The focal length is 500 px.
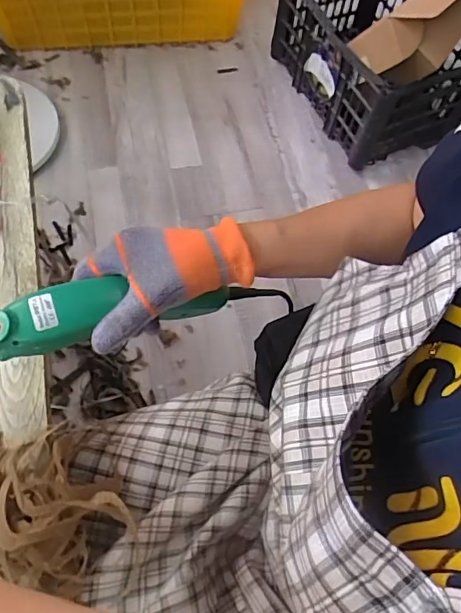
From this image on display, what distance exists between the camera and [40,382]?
0.468 metres

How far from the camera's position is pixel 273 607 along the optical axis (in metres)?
0.435

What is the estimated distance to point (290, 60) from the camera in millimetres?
1415

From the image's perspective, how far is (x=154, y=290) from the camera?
0.370 meters

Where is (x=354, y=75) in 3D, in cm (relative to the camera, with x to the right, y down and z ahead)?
(28.2, -52.7, 111.1)

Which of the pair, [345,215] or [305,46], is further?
[305,46]

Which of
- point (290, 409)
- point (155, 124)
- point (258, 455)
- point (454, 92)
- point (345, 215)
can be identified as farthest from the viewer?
point (155, 124)

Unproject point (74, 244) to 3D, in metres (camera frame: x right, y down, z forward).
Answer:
(-0.361, -0.145, 1.158)

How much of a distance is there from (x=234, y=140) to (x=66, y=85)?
1.636ft

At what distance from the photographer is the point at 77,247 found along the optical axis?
115.6cm

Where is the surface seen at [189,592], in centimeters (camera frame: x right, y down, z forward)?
(-3.3, 23.2, 42.4)

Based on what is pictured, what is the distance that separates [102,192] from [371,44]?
70.4 centimetres

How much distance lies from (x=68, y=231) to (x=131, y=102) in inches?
18.28

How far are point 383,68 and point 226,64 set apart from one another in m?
0.543

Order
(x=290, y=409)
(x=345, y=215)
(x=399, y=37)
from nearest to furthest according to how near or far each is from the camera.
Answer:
(x=290, y=409)
(x=345, y=215)
(x=399, y=37)

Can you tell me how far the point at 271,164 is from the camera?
1286 millimetres

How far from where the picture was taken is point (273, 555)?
0.437m

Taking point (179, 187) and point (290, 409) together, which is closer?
point (290, 409)

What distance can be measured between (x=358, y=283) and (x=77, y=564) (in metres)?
0.310

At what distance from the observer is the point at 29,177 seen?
560 mm

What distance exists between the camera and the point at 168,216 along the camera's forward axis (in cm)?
125.0

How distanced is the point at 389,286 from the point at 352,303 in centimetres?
3.0

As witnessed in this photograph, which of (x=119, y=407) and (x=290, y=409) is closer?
(x=290, y=409)
